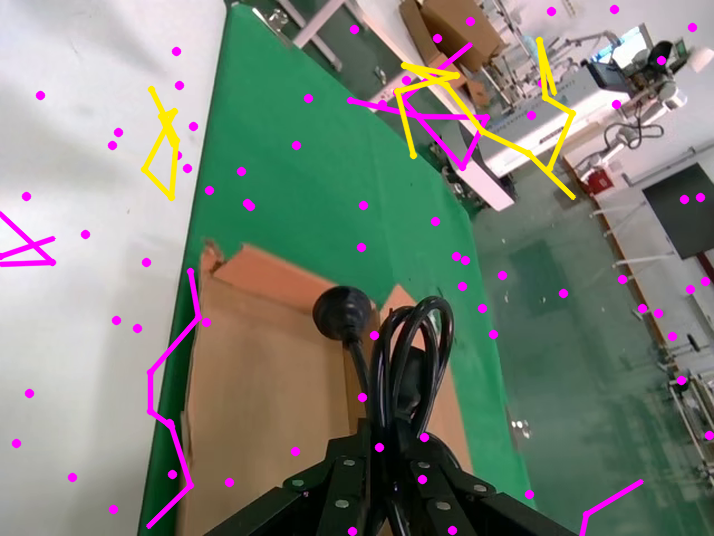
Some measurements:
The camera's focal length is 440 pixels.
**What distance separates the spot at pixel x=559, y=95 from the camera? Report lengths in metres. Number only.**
2.63

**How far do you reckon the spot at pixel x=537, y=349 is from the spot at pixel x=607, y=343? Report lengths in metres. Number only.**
2.05

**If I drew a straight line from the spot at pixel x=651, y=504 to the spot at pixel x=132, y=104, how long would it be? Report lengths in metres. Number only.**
4.80

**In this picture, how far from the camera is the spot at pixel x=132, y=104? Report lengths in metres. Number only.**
0.41

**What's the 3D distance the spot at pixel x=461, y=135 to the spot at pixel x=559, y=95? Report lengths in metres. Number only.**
0.62

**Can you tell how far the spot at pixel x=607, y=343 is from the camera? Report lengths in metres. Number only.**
4.75

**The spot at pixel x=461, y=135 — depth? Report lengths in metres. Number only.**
2.81

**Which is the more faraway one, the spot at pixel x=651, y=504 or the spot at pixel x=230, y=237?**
spot at pixel x=651, y=504

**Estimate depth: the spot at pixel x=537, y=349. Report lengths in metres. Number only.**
3.26

